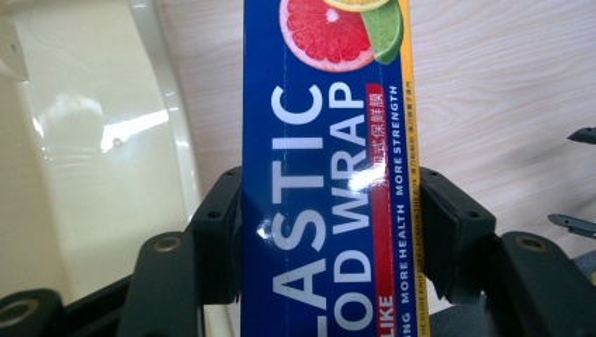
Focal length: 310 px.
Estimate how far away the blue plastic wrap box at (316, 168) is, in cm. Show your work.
Actual size ≈ 5.0 cm
Edges: (242, 168), (418, 168)
Apparent size = 418 - 242 = 176 px
Distance from the camera = focal length · actual size / apparent size = 310 · 5.0 / 176 = 8.8 cm
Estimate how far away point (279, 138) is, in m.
0.087
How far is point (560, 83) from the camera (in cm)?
41.3
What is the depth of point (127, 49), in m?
0.295
